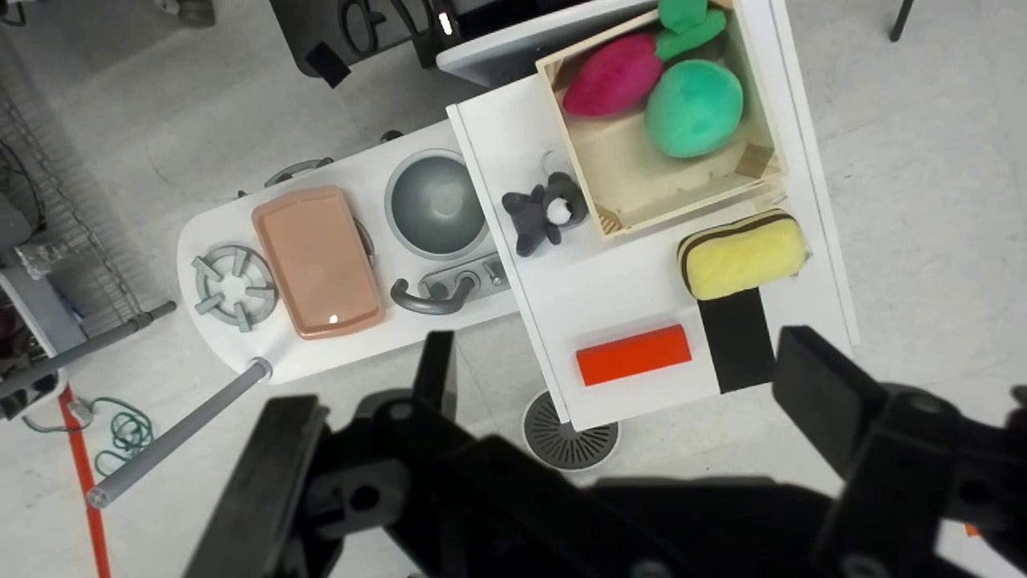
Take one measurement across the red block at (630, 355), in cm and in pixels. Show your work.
Real size: about 9.3 cm
Endpoints: (579, 368), (687, 341)
Size in the image = sqrt((687 - 579)^2 + (368 - 341)^2) = 111 px
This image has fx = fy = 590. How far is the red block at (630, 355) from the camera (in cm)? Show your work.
Distance from the camera = focal length * real size / size in the image = 590 * 9.3 / 111 = 49.4 cm
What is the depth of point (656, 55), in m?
0.396
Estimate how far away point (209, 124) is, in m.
1.352
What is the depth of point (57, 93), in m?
1.348
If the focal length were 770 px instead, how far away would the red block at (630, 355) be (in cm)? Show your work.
Distance from the camera = focal length * real size / size in the image = 770 * 9.3 / 111 = 64.5 cm
